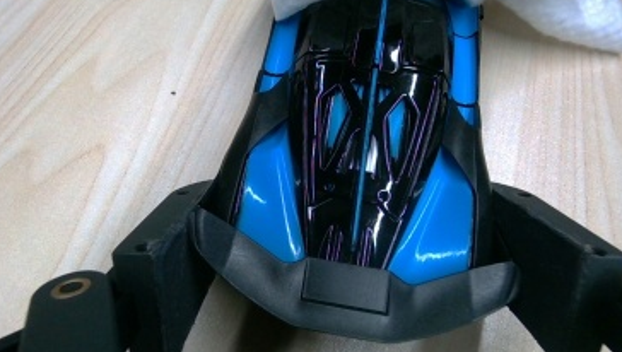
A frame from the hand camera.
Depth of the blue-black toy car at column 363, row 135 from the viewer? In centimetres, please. Roughly 7.8 centimetres.
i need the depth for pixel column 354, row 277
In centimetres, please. Estimated at 6.5 centimetres.
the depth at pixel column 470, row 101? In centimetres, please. It's about 8.8 centimetres away.
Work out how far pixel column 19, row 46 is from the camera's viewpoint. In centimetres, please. Roughly 13.7 centimetres.
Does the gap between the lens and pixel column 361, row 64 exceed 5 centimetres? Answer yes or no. Yes.
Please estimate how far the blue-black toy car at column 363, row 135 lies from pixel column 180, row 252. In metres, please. ~0.043 metres
